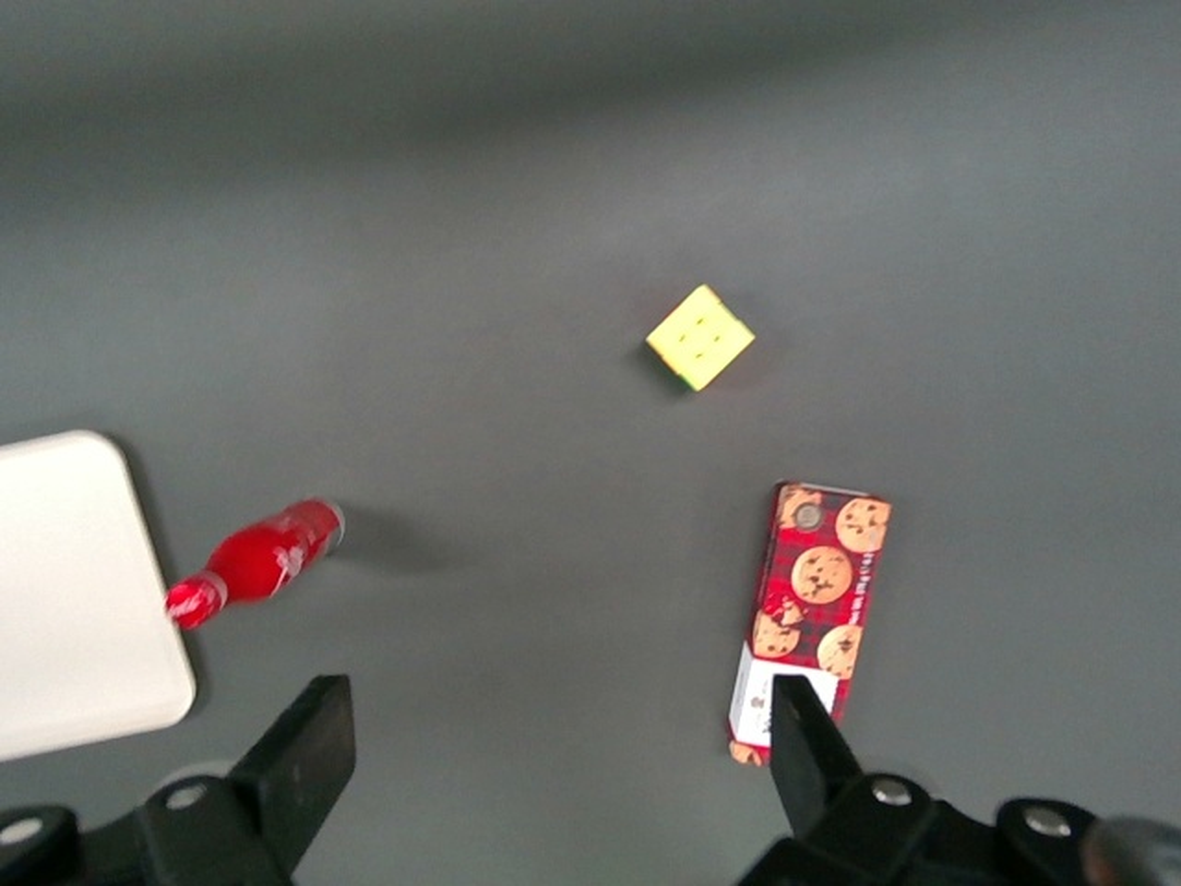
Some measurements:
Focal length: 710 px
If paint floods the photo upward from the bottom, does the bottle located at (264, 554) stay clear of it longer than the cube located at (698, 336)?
no
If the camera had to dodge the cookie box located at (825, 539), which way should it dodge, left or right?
left
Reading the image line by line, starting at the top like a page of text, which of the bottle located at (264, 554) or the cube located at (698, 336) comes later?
the bottle
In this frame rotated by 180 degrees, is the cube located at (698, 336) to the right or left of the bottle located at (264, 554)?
left
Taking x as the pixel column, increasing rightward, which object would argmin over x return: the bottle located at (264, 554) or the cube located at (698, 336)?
the bottle
